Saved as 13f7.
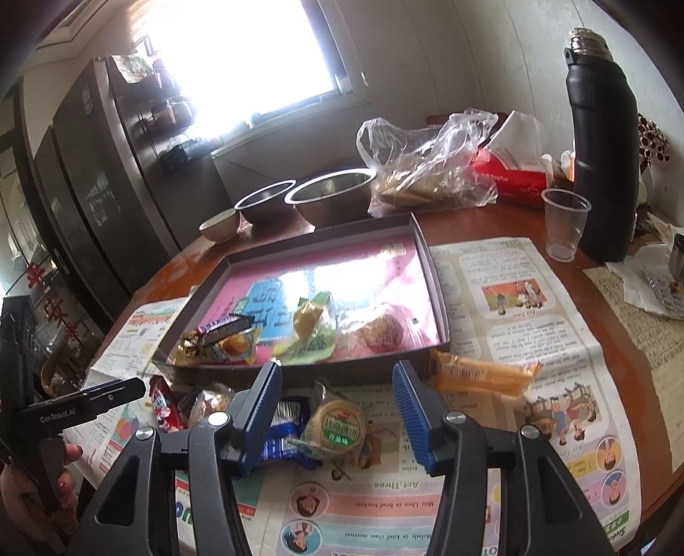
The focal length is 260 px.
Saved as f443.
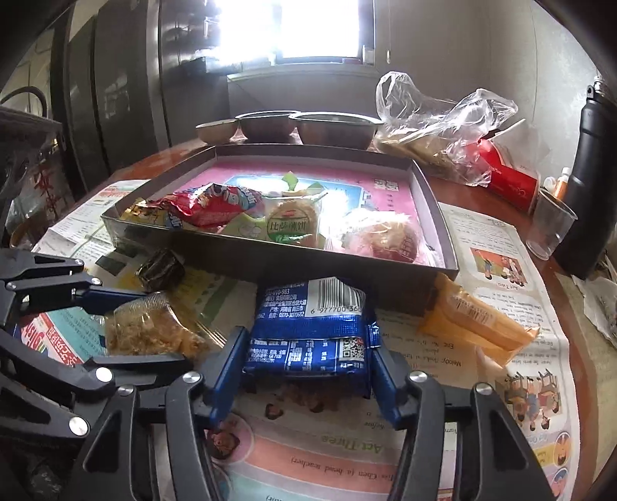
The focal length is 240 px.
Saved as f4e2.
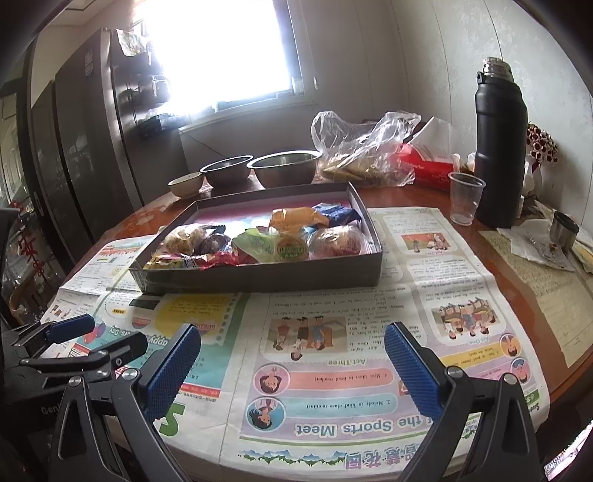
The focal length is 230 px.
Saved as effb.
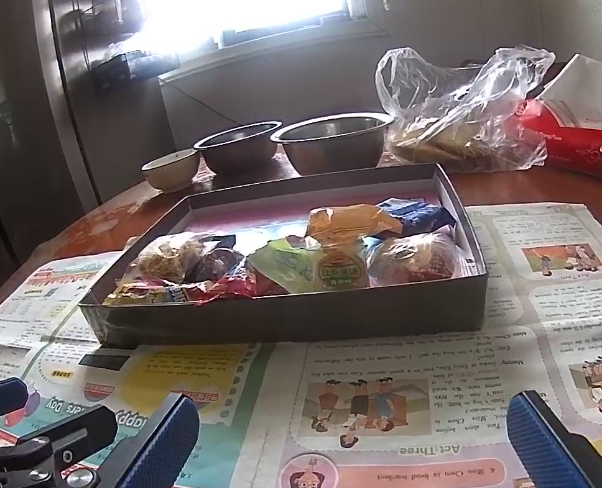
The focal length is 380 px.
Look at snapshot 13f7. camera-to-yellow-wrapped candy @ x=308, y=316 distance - 23 centimetres
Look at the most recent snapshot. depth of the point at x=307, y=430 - 18 centimetres
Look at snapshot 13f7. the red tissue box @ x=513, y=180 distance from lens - 34 centimetres
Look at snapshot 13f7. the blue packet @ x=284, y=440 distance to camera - 15 centimetres
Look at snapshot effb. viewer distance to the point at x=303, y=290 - 24 centimetres
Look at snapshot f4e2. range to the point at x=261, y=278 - 22 centimetres
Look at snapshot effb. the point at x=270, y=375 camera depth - 22 centimetres
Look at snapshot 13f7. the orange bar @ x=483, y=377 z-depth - 14 centimetres
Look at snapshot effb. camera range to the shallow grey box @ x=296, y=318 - 23 centimetres
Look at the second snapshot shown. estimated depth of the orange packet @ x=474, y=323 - 10 centimetres
